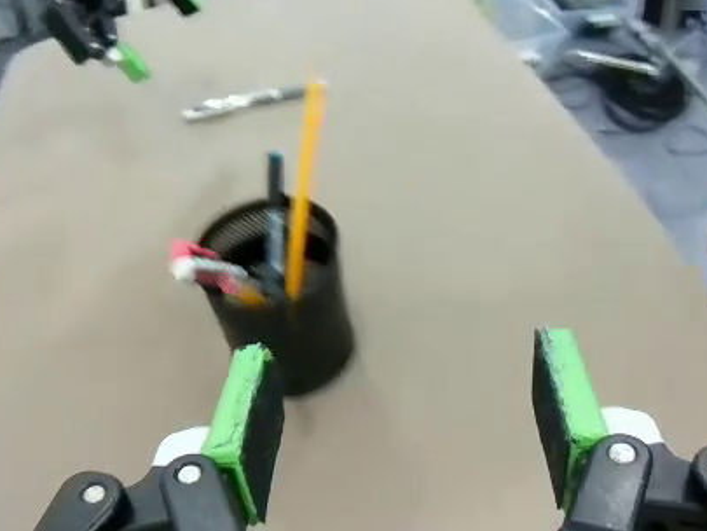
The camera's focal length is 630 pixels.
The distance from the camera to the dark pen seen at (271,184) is 33.3 cm.
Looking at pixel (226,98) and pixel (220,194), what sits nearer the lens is pixel (220,194).
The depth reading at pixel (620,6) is 215.3 cm.
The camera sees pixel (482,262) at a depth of 44.1 cm.
